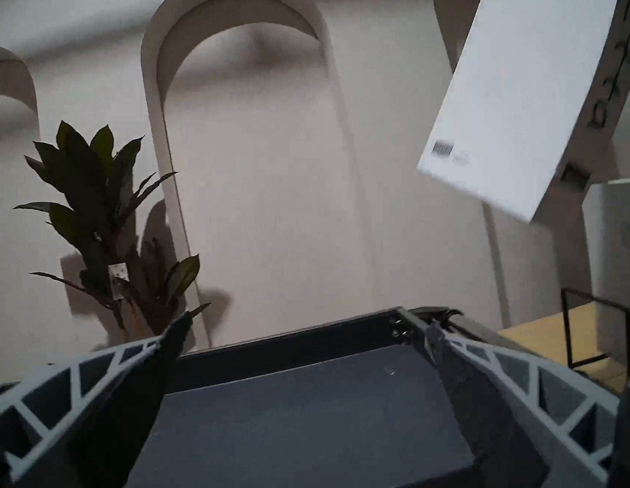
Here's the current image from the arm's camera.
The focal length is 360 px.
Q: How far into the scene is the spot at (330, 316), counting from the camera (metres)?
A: approx. 1.662m
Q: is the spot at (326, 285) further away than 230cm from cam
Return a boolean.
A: false
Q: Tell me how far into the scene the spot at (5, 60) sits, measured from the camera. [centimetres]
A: approx. 147.0cm
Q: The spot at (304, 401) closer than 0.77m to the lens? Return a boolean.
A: true
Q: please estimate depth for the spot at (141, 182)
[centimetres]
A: approx. 130.5cm
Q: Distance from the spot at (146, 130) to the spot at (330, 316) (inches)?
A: approx. 44.5in
